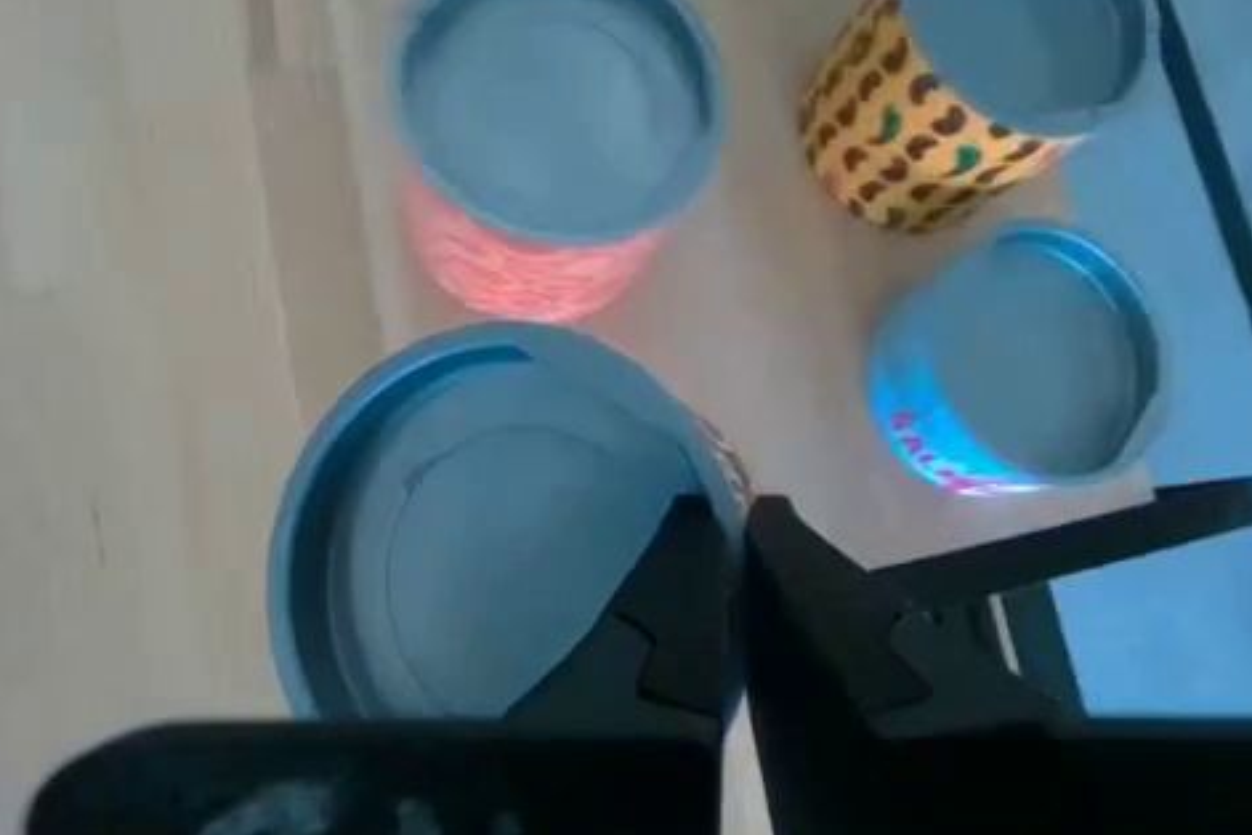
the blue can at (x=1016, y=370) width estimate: 0.070 meters
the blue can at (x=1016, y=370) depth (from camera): 0.202 meters
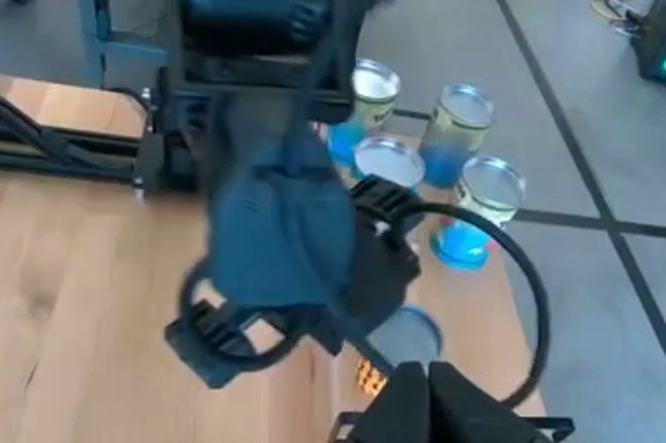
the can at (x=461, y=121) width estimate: 0.061 meters
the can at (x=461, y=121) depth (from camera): 0.618 meters
